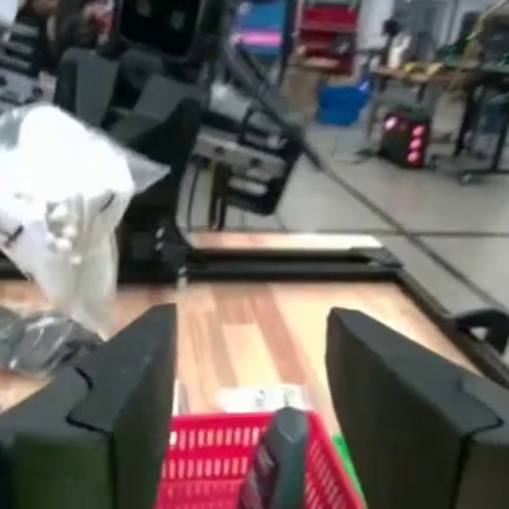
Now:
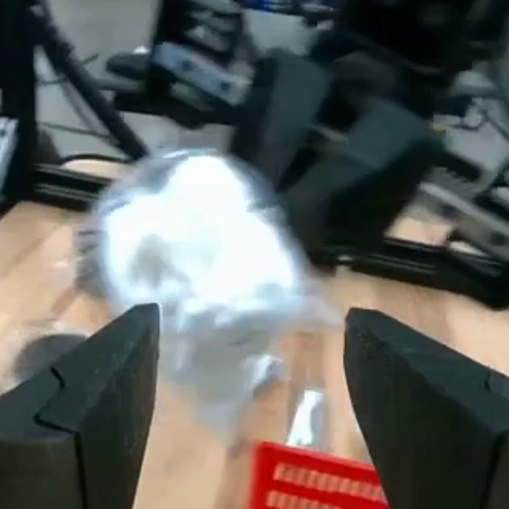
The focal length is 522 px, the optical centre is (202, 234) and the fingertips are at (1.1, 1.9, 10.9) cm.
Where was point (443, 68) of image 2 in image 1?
[189, 56]
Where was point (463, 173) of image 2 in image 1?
[223, 127]
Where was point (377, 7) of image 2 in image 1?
[137, 17]
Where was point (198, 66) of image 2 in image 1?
[11, 79]
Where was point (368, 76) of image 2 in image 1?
[142, 65]
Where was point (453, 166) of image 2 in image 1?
[216, 123]
